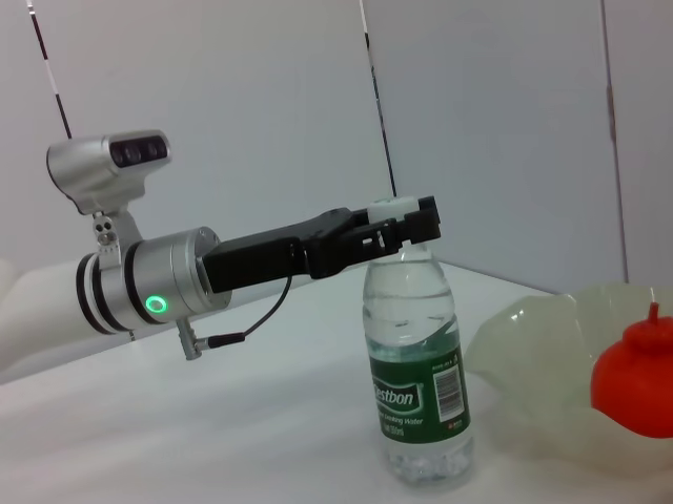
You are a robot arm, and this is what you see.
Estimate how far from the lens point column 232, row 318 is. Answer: 823 millimetres
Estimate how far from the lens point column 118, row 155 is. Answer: 392 millimetres
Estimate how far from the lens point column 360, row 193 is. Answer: 926 millimetres
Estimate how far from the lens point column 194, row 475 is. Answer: 485 millimetres
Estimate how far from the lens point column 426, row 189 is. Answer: 867 millimetres
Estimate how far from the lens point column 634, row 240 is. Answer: 577 millimetres
